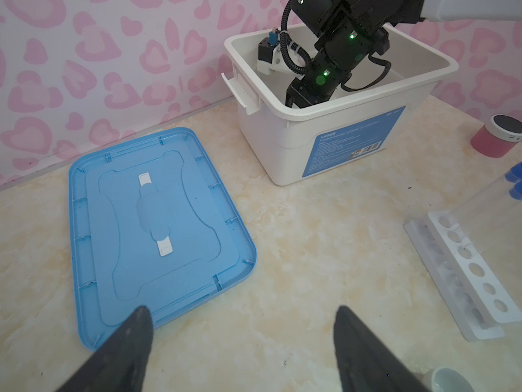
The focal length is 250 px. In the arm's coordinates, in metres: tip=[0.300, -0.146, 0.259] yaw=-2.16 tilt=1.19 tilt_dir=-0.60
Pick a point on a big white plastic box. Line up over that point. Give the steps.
Big white plastic box: pixel (280, 130)
Where the gripper would land: (235, 383)
Offset right in the image ≈ 0.063 m
Offset up in the image ≈ 0.255 m
Image right, in the arm's axes = (cos(yaw), sin(yaw)) = (cos(-2.16), sin(-2.16)) = (-0.556, -0.831)
Image up, in the arm's axes = (-sin(yaw), cos(yaw)) = (0.831, -0.556)
Move = offset right · image right + offset up · image up = 0.063 · (-0.556, -0.831) + 0.255 · (0.831, -0.556) = (0.177, -0.194) m
Goal = tip + move = (0.300, -0.146) + (0.177, -0.194) = (0.477, -0.340) m
Length of the move = √(0.177² + (-0.194)²) = 0.263 m
Already lined up (within 0.02 m)? 0.263 ≥ 0.02, so no
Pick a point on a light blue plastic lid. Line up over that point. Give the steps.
Light blue plastic lid: pixel (150, 202)
Where the gripper would land: (235, 383)
Offset right in the image ≈ -0.147 m
Offset up in the image ≈ 0.233 m
Image right, in the arm's axes = (cos(yaw), sin(yaw)) = (cos(-2.16), sin(-2.16)) = (-0.556, -0.831)
Image up, in the arm's axes = (-sin(yaw), cos(yaw)) = (0.831, -0.556)
Move = offset right · image right + offset up · image up = -0.147 · (-0.556, -0.831) + 0.233 · (0.831, -0.556) = (0.275, -0.007) m
Goal = tip + move = (0.300, -0.146) + (0.275, -0.007) = (0.575, -0.153) m
Length of the move = √(0.275² + (-0.007)²) = 0.275 m
Already lined up (within 0.02 m)? 0.275 ≥ 0.02, so no
